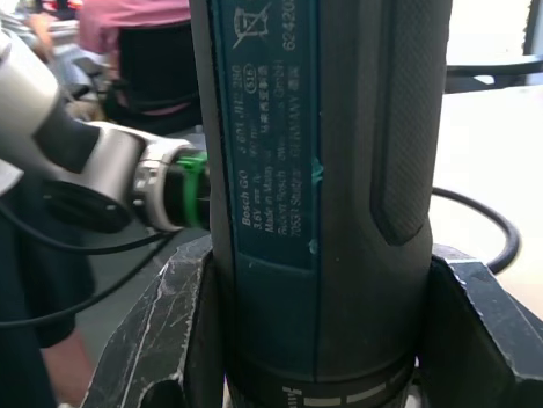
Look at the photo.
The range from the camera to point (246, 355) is 7.8 centimetres.
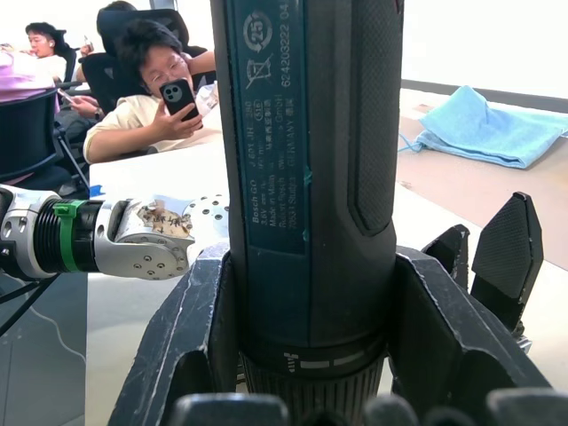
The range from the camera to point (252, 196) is 6.5 centimetres.
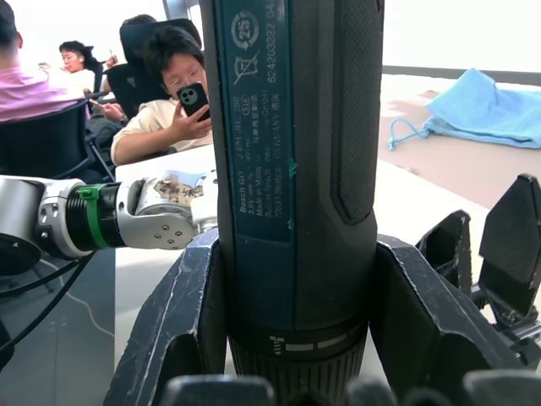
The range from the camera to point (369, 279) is 7.7 centimetres.
